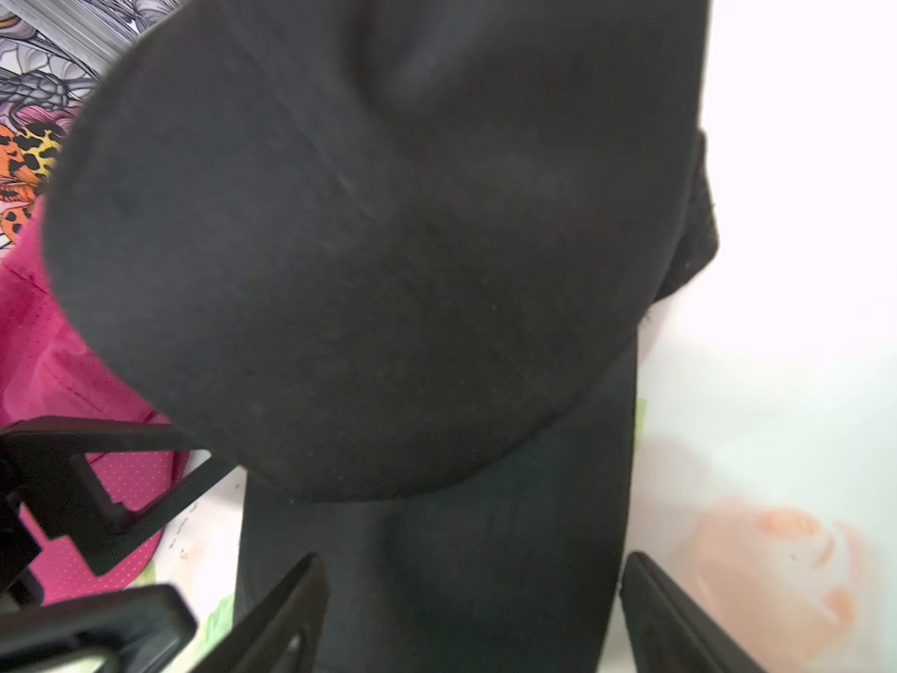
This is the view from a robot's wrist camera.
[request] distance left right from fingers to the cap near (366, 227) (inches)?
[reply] left 0.8
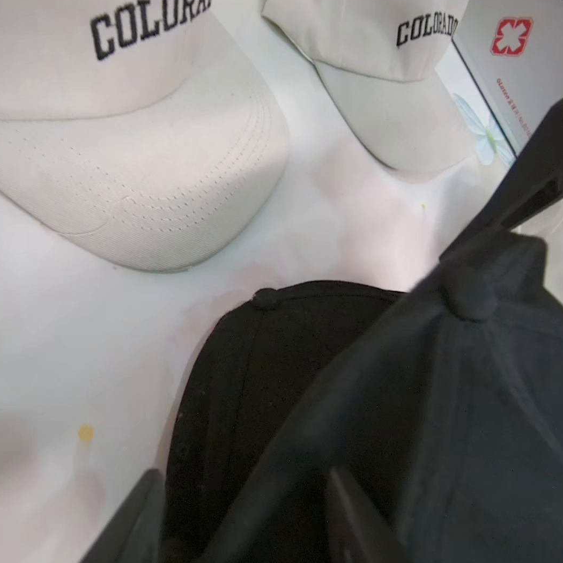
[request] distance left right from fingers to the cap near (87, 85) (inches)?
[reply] left 2.8
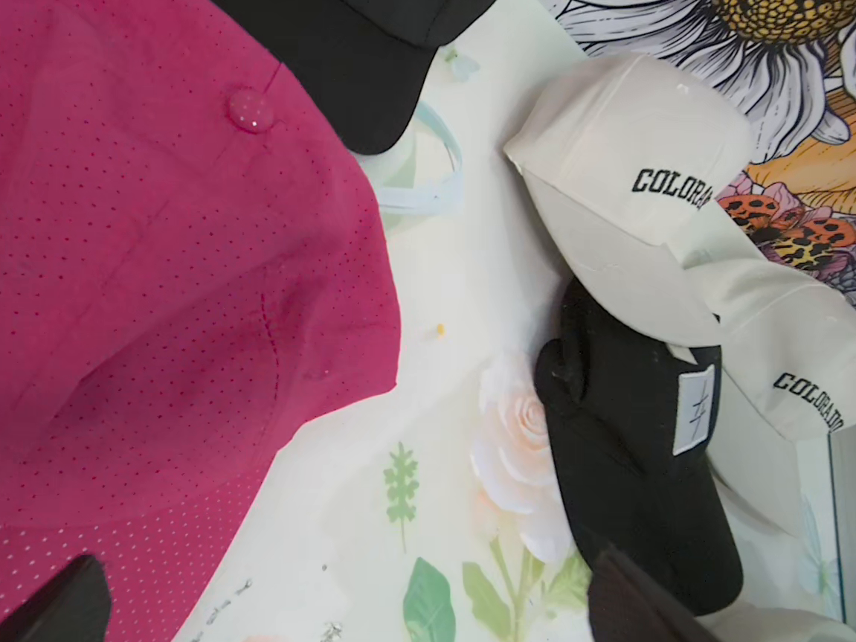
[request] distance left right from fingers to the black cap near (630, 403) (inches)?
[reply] right 6.5
